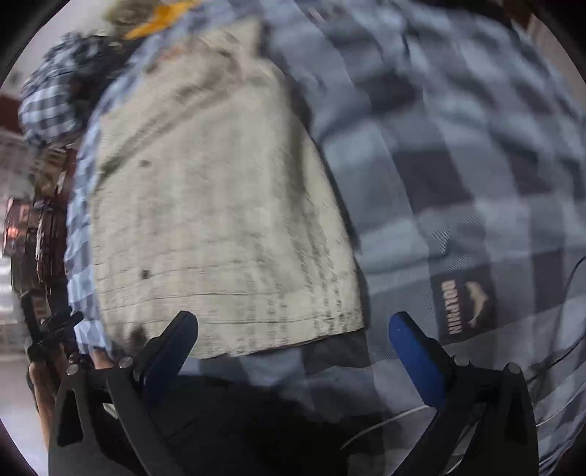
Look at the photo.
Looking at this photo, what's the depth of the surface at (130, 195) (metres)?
about 0.263 m

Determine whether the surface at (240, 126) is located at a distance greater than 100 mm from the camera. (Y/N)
Y

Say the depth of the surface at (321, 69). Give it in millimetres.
about 203 mm

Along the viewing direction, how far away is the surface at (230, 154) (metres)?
about 0.221 m

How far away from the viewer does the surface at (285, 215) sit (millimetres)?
about 197 mm

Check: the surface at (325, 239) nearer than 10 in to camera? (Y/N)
Y

